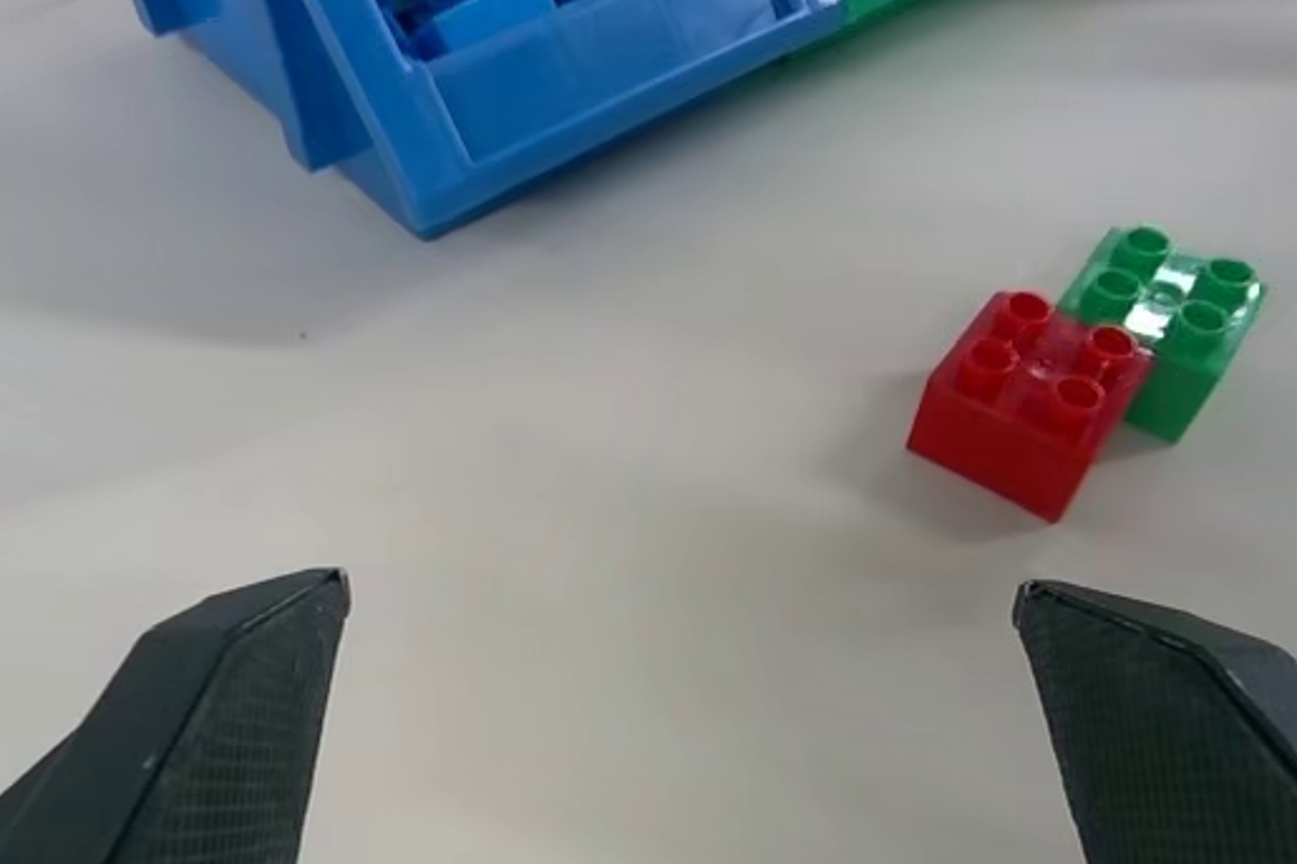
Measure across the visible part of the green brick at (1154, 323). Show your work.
Actual size ≈ 3.2 cm
Edge pixels: (1077, 280), (1228, 365)
Apparent size = sqrt((1228 - 1077)^2 + (365 - 280)^2) = 173 px
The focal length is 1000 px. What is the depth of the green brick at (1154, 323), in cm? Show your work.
Distance from the camera = focal length * actual size / apparent size = 1000 * 3.2 / 173 = 18.5 cm
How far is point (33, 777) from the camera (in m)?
0.064
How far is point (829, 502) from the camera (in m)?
0.190
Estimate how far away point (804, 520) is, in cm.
18.8
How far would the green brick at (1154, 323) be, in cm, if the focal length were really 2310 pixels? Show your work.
Distance from the camera = focal length * actual size / apparent size = 2310 * 3.2 / 173 = 42.7 cm
